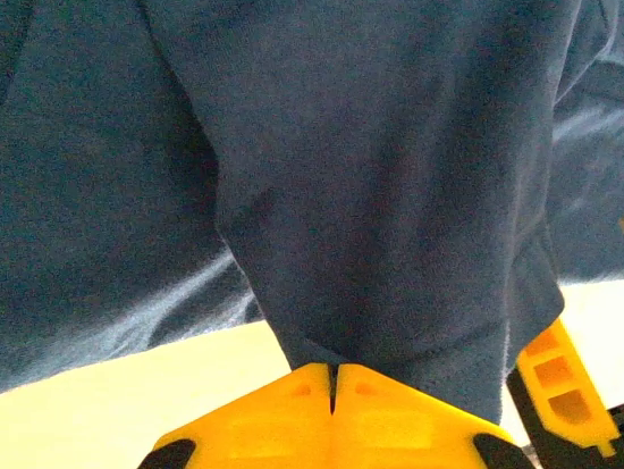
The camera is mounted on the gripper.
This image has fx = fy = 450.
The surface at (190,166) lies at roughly 5.3in from the camera.
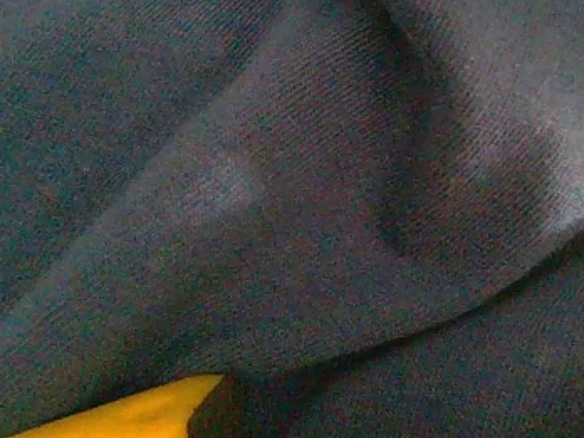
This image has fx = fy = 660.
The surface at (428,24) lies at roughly 3.8in from the camera.
